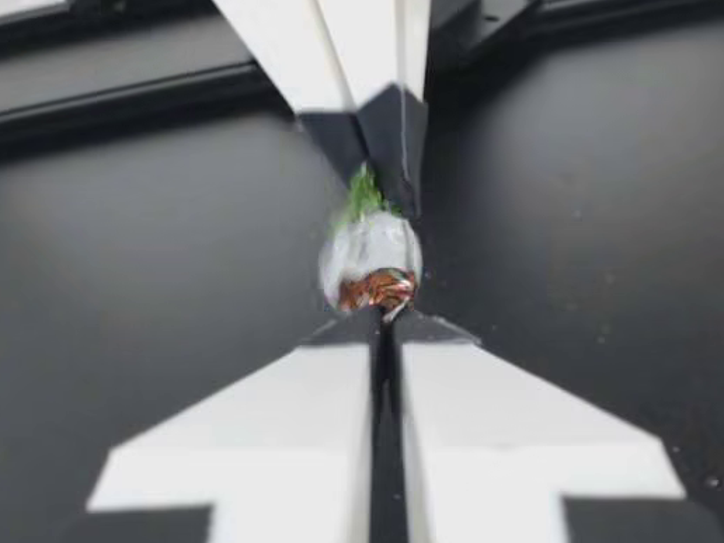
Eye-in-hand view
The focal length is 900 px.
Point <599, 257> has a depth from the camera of 425 mm.
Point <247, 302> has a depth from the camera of 459 mm.
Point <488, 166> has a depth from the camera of 500 mm.
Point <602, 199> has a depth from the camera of 457 mm.
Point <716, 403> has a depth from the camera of 350 mm.
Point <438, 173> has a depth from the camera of 505 mm.
